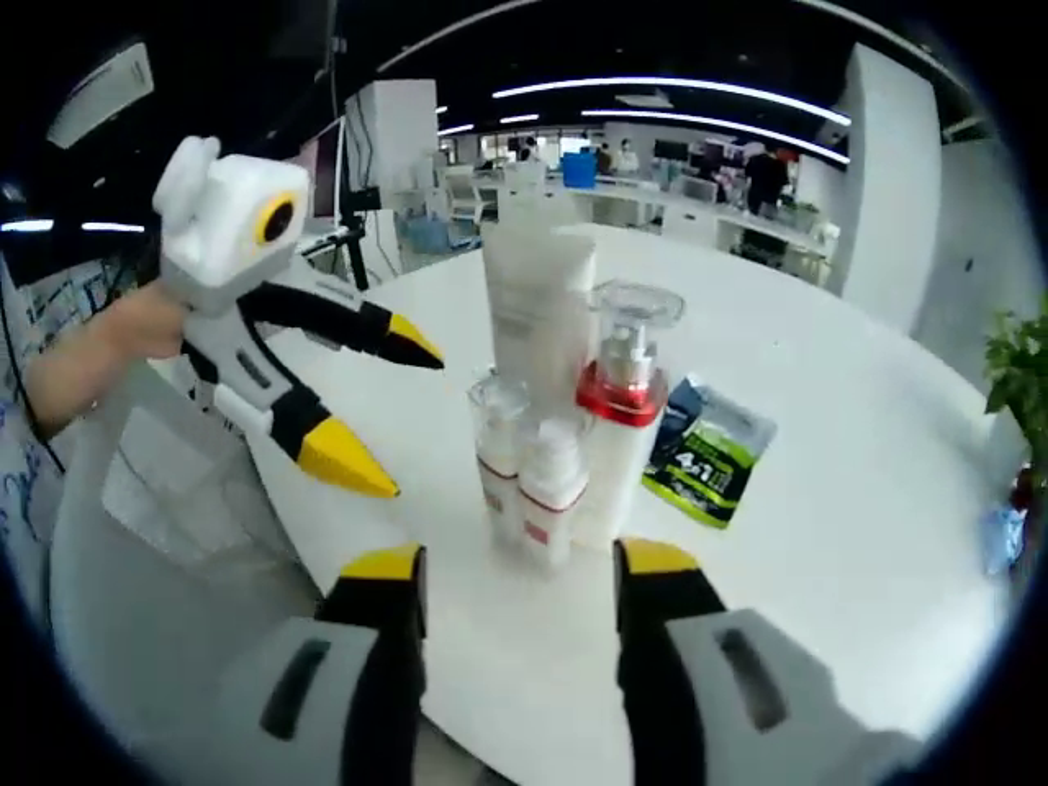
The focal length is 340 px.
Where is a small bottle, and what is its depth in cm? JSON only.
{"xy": [554, 478], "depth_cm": 14.1}
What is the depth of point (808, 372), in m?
0.357
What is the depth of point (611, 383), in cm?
13.8
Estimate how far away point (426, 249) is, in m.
3.402
